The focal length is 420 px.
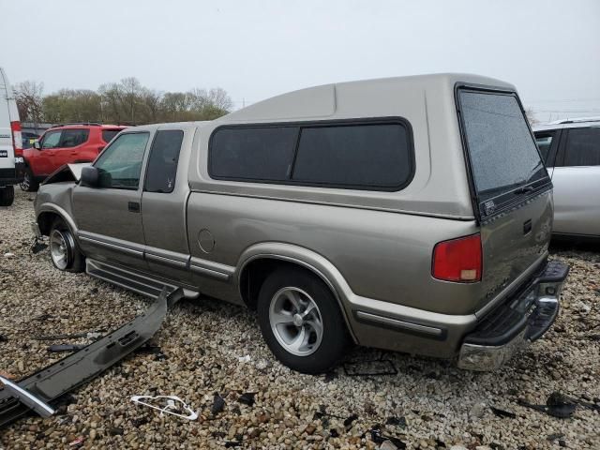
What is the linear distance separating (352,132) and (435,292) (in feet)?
3.52

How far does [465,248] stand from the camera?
213cm

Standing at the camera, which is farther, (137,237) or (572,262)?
(572,262)

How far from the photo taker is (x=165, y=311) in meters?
3.45

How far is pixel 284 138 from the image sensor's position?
2908 mm

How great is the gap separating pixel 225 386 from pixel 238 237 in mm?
1027

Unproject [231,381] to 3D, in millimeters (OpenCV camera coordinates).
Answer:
(-480, 1088, 2906)

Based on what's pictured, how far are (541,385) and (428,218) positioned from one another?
1.59 meters

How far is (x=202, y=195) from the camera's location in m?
3.25

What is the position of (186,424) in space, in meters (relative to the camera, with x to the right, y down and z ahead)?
(-0.68, 1.19, 2.50)

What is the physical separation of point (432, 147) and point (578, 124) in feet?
13.9

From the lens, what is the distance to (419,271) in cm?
221

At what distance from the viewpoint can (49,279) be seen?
4824mm

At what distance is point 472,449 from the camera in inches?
89.6

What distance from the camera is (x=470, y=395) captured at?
2738 millimetres

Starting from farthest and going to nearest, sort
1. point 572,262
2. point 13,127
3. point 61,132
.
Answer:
point 61,132 → point 13,127 → point 572,262

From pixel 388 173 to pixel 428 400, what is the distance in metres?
1.49

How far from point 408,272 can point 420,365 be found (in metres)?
1.17

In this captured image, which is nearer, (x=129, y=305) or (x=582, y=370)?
(x=582, y=370)

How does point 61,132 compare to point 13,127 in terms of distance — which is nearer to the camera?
point 13,127

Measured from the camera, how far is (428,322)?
2.24 metres

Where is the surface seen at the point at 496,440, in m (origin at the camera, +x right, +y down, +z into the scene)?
(1.11, 1.21, 2.35)

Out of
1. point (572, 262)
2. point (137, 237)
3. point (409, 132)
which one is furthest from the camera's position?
point (572, 262)
